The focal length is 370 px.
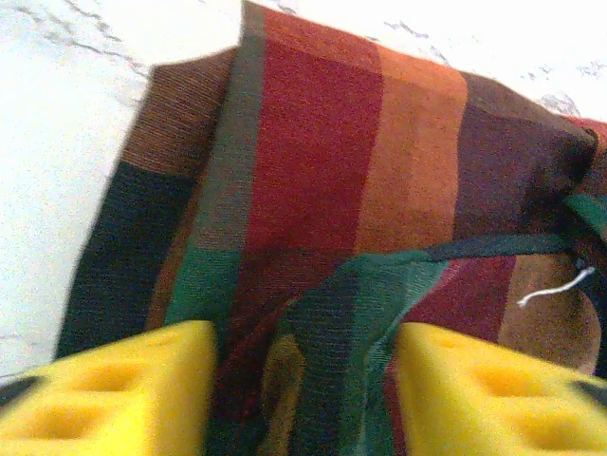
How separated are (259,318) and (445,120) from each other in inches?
3.19

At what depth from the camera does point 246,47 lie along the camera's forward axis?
85mm

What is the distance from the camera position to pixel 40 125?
99mm

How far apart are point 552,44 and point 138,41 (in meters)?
0.20

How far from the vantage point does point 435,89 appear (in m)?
0.11

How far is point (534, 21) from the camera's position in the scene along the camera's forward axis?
0.620ft

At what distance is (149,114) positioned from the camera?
0.260 ft

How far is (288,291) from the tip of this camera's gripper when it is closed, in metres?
0.01

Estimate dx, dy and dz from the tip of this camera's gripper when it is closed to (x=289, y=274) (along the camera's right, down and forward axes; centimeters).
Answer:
(-0.4, -1.7, 0.2)

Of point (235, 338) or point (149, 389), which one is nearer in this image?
point (149, 389)

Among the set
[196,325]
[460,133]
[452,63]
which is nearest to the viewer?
[196,325]

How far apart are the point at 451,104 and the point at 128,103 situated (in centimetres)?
9.8

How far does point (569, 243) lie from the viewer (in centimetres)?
12.6

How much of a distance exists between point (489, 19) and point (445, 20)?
0.03 meters

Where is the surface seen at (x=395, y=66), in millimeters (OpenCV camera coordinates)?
(26, -45, 104)

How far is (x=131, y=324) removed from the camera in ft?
0.29

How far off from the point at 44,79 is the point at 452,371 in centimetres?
12.3

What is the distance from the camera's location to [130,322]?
0.09 meters

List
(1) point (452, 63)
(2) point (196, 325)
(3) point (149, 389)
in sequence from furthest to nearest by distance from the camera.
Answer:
(1) point (452, 63)
(2) point (196, 325)
(3) point (149, 389)

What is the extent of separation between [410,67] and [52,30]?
0.330ft

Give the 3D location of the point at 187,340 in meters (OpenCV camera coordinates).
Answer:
(-0.025, 0.024, 0.079)

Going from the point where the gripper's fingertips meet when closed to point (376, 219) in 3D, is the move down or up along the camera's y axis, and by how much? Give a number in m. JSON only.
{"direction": "up", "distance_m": 0.031}

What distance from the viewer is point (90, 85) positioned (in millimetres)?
104

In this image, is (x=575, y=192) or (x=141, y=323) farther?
(x=575, y=192)

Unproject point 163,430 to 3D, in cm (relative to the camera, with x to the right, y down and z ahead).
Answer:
(-2.4, 3.5, 6.3)

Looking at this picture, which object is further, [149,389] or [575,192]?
[575,192]

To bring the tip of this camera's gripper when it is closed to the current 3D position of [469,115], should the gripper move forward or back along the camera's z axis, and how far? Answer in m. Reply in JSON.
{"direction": "forward", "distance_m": 0.024}
